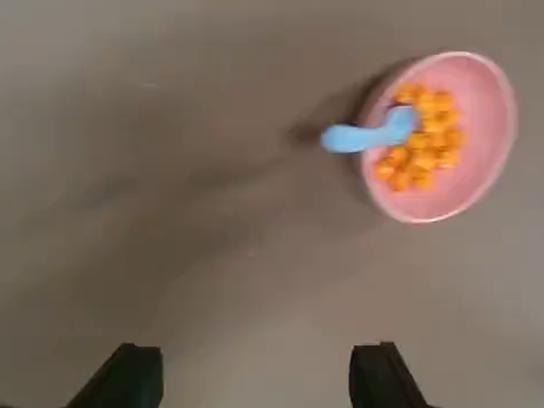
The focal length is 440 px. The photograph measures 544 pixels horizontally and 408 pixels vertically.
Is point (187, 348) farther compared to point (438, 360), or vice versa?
point (438, 360)

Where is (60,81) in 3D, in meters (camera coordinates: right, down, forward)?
(-0.132, -0.077, 0.280)

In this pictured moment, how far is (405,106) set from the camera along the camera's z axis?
345 mm

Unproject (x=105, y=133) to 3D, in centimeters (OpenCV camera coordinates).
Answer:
(-11.2, -4.7, 30.1)

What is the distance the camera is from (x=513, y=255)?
501 mm

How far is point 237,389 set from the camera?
42.7cm

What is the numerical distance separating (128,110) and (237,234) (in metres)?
0.128

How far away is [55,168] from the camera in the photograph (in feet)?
0.976

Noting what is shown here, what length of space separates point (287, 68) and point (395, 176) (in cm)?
12.8

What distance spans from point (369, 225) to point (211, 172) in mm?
161

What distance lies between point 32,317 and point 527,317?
0.566m

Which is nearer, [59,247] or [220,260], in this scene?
[59,247]

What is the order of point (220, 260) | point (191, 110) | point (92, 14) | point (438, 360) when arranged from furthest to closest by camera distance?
point (438, 360)
point (220, 260)
point (191, 110)
point (92, 14)

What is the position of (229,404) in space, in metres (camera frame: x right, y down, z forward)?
(-0.042, 0.198, 0.430)

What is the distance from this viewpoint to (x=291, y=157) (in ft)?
1.166

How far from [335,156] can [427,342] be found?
0.902 ft

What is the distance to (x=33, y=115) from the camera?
28.2 centimetres

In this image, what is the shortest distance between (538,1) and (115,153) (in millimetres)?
382

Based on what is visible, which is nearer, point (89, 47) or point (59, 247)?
point (89, 47)

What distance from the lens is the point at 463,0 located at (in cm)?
35.8

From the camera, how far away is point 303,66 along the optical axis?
33.1 cm

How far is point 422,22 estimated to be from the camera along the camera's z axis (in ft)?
1.154

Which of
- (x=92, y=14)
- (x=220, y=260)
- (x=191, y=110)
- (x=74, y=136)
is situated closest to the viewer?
(x=92, y=14)
